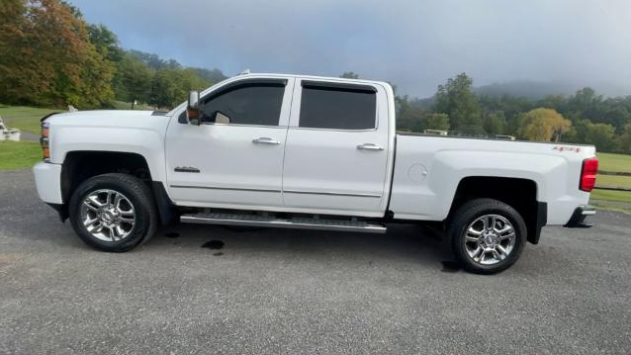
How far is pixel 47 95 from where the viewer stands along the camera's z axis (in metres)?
46.4

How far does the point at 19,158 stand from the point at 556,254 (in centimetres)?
1289

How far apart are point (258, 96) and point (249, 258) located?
1.76m

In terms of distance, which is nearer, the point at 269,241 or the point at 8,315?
the point at 8,315

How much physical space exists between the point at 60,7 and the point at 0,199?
150 ft

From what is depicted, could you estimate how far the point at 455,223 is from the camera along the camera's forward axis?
12.5 ft

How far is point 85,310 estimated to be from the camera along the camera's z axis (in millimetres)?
2751

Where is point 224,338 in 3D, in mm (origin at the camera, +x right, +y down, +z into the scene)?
(-640, 1128, 2498)

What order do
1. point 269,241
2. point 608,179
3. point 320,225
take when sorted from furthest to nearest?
point 608,179 → point 269,241 → point 320,225

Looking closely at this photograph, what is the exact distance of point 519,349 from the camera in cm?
259

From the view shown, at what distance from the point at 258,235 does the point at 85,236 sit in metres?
1.91

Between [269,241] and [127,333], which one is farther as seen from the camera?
[269,241]

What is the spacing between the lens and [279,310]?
290cm

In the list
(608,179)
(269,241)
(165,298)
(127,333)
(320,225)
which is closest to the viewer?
(127,333)

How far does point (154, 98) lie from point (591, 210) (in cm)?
8484

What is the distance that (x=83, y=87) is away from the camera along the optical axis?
1905 inches

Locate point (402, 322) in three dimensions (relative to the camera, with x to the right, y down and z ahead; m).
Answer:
(0.69, 1.15, 2.83)

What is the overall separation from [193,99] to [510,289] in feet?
12.0

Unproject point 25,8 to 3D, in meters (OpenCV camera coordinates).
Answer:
(-31.54, -18.38, 38.72)

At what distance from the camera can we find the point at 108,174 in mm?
3867

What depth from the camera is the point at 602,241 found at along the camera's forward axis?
17.8 ft

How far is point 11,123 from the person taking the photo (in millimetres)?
25649

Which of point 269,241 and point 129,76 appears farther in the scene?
point 129,76
